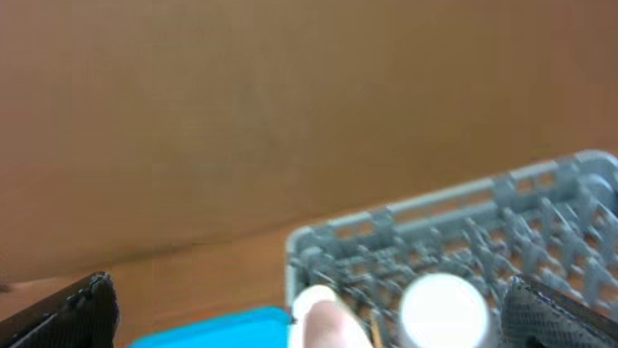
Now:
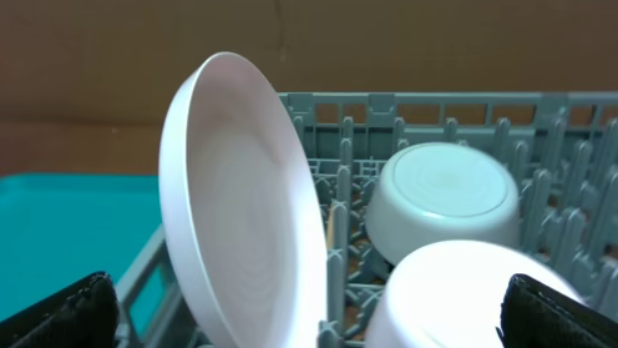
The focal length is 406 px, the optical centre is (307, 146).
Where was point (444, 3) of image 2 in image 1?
[403, 112]
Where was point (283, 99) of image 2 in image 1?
[310, 233]
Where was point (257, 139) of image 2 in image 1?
[322, 326]
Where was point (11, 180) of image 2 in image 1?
[139, 346]
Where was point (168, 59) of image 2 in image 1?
[204, 203]
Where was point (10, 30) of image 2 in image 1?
[74, 217]
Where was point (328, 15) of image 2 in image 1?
[318, 144]
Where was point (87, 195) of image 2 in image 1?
[197, 341]
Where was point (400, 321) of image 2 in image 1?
out of view
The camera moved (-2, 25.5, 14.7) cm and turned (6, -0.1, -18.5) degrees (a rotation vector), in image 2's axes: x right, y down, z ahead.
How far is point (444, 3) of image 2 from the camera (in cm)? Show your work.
Same point in image 1: (403, 112)
Lens distortion: small
Without the rotation = (403, 112) rotated by (-6, 0.1, 18.5) degrees = (403, 186)
Disparity in y = 186 - 3 = 183 px
Pixels from centre = 186 - 146 = 40 px
Depth = (focal length · move down - pixels from centre · move ahead) / disparity = (406 · 25.5 - 40 · 14.7) / 183 = (10353 - 588) / 183 = 9765 / 183 = 53.4 cm
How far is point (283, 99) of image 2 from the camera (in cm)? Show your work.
Same point in image 1: (310, 233)
Lens distortion: small
Without the rotation = (310, 233) rotated by (-6, 0.1, 18.5) degrees = (275, 274)
Disparity in y = 274 - 99 = 175 px
Pixels from centre = 274 - 146 = 128 px
Depth = (focal length · move down - pixels from centre · move ahead) / disparity = (406 · 25.5 - 128 · 14.7) / 175 = (10353 - 1881.6) / 175 = 8471.4 / 175 = 48.4 cm
